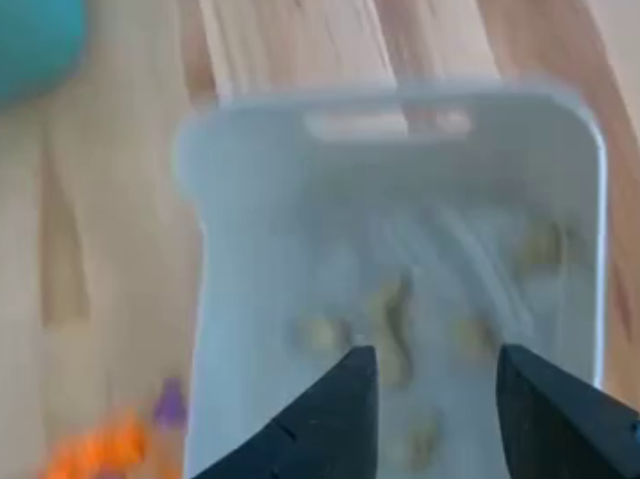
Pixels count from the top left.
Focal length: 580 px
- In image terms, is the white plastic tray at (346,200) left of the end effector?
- Yes.
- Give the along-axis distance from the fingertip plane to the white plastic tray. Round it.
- About 16 cm.
